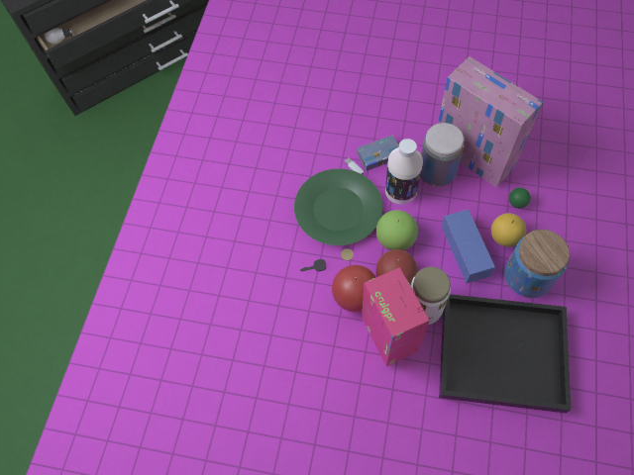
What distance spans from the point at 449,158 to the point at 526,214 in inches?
7.59

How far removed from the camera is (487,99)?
104.4 centimetres

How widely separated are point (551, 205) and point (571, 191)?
52mm

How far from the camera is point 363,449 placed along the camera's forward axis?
3.247ft

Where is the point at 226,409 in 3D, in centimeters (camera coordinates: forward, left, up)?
(102.9, 14.9, -28.2)

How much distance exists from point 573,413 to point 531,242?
0.284m

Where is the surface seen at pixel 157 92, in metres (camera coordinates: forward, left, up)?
(2.239, 0.569, 0.518)

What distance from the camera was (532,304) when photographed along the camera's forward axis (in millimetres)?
1059

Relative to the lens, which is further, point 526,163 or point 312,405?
point 526,163

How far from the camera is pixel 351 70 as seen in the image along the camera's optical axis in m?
1.342

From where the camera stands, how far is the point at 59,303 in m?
1.888

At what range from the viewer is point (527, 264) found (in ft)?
3.298

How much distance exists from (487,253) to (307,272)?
0.323 metres

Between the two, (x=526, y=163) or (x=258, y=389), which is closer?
(x=258, y=389)

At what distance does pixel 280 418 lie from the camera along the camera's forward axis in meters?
1.018

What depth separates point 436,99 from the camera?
1298 mm

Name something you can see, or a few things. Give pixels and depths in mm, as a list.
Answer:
- ball (519,198): 1142 mm
- block (468,246): 1096 mm
- jar (537,263): 1002 mm

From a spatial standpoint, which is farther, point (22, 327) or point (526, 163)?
point (22, 327)
